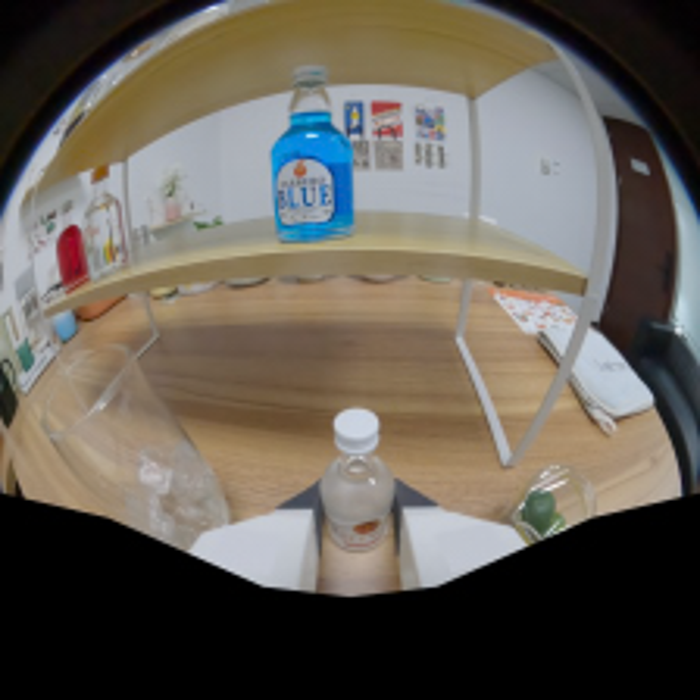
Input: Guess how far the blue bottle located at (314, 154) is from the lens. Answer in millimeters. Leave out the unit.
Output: 93
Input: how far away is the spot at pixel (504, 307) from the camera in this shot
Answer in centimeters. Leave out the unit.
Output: 43.4
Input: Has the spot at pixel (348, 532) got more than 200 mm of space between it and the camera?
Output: no
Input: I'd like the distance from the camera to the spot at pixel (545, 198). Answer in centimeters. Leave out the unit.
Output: 142.6
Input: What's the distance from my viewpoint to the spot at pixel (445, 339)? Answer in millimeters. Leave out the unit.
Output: 347
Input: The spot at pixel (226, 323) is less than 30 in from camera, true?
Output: yes
